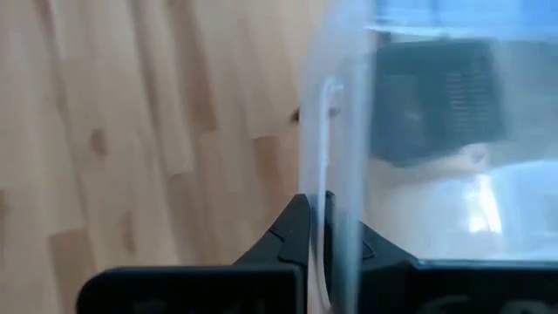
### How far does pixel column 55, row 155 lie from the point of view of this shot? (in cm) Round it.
34

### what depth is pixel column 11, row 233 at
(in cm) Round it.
31

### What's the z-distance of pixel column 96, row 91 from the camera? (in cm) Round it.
36

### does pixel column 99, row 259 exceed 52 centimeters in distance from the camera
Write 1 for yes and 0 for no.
0

